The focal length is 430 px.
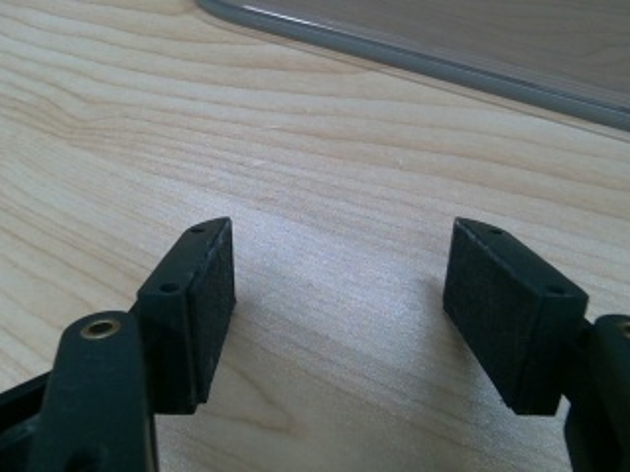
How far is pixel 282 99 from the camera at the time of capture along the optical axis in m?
0.14

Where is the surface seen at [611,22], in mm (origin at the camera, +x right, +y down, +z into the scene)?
(110, -79, 159)

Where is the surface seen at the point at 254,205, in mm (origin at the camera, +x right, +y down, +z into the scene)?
(-17, -9, 123)

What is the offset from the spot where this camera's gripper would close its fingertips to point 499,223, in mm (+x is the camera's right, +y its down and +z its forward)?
(44, -10, 6)

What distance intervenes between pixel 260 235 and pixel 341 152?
0.04 metres

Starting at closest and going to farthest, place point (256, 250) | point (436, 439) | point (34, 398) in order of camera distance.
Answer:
point (34, 398) → point (436, 439) → point (256, 250)

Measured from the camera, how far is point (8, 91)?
0.15 metres

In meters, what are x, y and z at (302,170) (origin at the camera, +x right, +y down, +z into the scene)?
(-0.004, -0.020, 0.129)

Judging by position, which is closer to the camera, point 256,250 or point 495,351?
point 495,351

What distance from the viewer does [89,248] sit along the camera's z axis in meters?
0.12

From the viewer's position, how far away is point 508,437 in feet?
0.30

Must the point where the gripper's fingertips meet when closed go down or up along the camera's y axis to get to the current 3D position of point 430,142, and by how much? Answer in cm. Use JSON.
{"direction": "up", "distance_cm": 3.6}

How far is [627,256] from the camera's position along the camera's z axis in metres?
0.11

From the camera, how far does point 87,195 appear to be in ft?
0.41

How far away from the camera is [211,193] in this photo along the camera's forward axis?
12.5 cm

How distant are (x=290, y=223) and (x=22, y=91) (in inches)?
4.45

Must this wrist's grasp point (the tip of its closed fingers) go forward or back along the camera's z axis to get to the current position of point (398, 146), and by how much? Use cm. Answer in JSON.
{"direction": "forward", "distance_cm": 2.1}

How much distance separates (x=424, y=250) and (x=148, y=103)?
104mm

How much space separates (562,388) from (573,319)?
0.46 inches

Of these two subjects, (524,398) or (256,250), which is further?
(256,250)

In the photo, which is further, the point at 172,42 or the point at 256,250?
the point at 172,42

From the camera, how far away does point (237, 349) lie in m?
0.10

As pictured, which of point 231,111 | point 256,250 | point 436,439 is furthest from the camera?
point 231,111

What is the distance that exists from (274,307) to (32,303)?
6.3 cm

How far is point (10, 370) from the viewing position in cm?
10.1

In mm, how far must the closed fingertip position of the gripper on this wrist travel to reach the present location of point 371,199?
22

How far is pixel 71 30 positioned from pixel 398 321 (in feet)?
0.55
